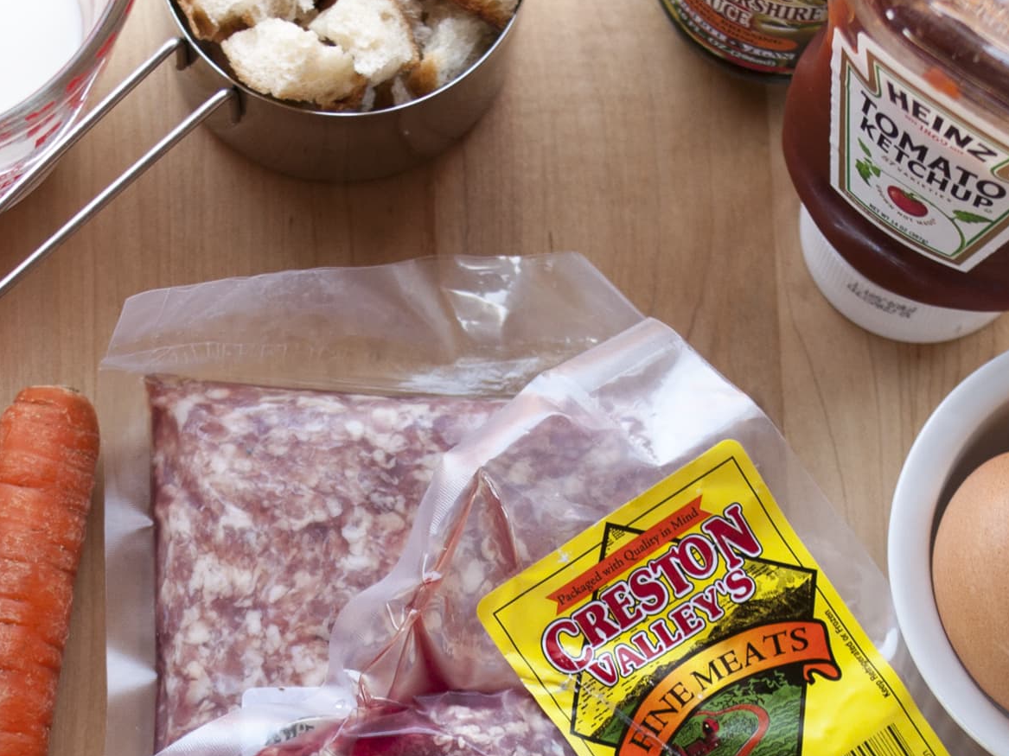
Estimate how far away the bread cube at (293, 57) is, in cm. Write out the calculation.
Endpoints: (229, 37), (360, 94)
Actual size ≈ 3.2 cm
Size in pixels = √((360 - 229)² + (94 - 37)²) = 143 px
Focal length ≈ 2770 px
Distance = focal length · actual size / size in pixels = 2770 · 3.2 / 143 = 62.0 cm
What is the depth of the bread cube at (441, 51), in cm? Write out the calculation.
Endpoints: (480, 16), (408, 93)
Actual size ≈ 2.4 cm
Size in pixels = √((480 - 408)² + (93 - 16)²) = 105 px
Distance = focal length · actual size / size in pixels = 2770 · 2.4 / 105 = 63.3 cm
